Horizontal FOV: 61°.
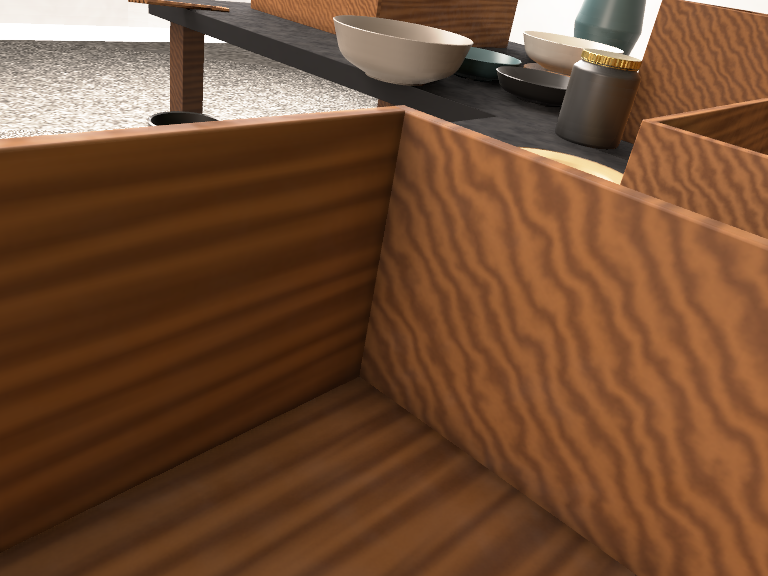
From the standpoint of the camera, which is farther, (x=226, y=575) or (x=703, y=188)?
(x=703, y=188)

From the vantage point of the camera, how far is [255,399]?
1.382 ft

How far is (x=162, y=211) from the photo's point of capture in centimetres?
30.8

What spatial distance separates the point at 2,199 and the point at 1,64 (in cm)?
476.8

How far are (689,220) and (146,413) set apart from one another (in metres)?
0.298

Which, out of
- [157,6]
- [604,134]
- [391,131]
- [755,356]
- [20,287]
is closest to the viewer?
[20,287]

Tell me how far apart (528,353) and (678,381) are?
0.087 m

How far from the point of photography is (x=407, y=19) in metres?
2.194

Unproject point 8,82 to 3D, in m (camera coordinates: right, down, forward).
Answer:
(-2.233, -1.222, 3.841)

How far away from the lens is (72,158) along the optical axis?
0.265 meters

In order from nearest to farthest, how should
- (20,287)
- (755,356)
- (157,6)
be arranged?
1. (20,287)
2. (755,356)
3. (157,6)

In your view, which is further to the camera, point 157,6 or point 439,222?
point 157,6

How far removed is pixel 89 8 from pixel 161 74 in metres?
1.796

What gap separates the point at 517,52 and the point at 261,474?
2.532 meters

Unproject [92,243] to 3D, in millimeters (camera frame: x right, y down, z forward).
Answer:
(-130, -20, 288)

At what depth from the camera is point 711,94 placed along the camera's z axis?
1.320 metres

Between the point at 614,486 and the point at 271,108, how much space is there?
4.217 m

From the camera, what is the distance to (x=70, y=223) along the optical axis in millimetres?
277

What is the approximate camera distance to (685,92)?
1.352m

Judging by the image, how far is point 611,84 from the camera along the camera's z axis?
1287mm

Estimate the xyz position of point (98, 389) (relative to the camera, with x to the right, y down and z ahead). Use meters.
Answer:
(-0.144, 0.051, 0.325)

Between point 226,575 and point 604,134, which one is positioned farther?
point 604,134

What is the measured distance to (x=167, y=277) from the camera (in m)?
0.327
